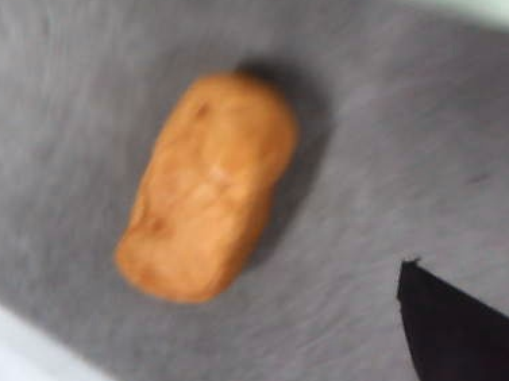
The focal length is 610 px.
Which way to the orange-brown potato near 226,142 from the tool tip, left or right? right
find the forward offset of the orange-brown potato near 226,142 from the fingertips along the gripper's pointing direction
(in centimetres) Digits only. 9
